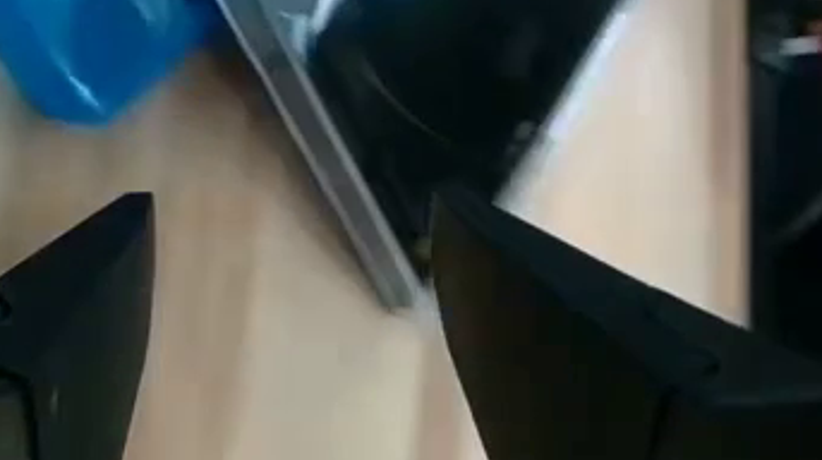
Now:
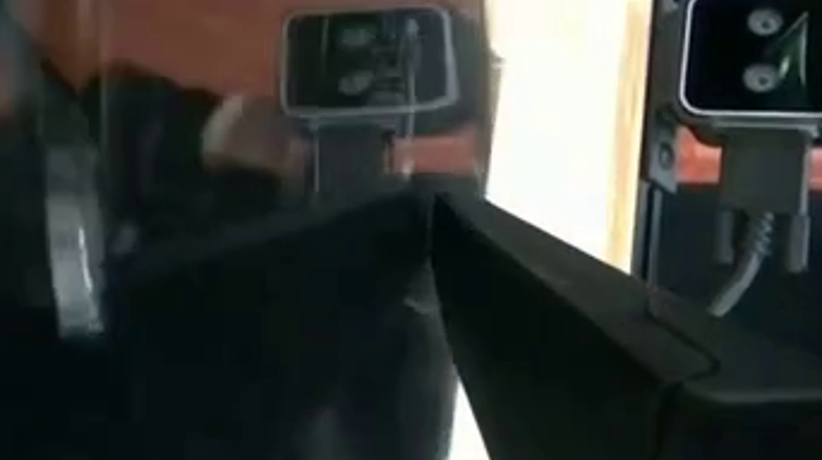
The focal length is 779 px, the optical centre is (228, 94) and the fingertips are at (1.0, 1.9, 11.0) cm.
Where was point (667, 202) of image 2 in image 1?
[781, 84]
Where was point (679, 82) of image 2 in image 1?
out of view
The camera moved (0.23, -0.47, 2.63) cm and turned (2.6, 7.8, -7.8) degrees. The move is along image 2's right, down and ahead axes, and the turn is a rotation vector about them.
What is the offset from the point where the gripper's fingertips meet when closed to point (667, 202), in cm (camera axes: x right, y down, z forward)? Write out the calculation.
Same point in image 1: (781, 84)
Lens distortion: small
Without the rotation = (781, 84) rotated by (-2.6, -7.8, 7.8) degrees = (630, 181)
Disparity in x = 630 - 667 = -37 px
Pixels from centre = 630 - 228 = 402 px
Depth = (focal length × move right - pixels from centre × move ahead) / disparity = (779 × 0.23 - 402 × 2.63) / (-37) = (179.17 - 1057.26) / (-37) = -878.09 / (-37) = 23.7 cm
Right of the camera = (x - centre x) × depth / focal length = (667 - 228) × 23.7 / 779 = 13.4 cm
Down from the camera = (y - centre y) × depth / focal length = (202 - 94) × 23.7 / 779 = 3.3 cm
Offset = (right, down, depth) - fingertips = (13.4, 3.3, 23.7) - (1.0, 1.9, 11.0) = (12.4, 1.4, 12.7) cm
Is that point where the fingertips would close? no
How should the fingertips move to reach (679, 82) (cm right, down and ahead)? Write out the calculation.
Same point in image 1: out of view, so can't triangulate
Depth by eye ≈ 24.2 cm
Right of the camera ≈ 14.2 cm
Down from the camera ≈ -0.4 cm
Offset = (right, down, depth) - fingertips = (14.2, -0.4, 24.2) - (1.0, 1.9, 11.0) = (13.2, -2.3, 13.2) cm
Is that point where the fingertips would close? no
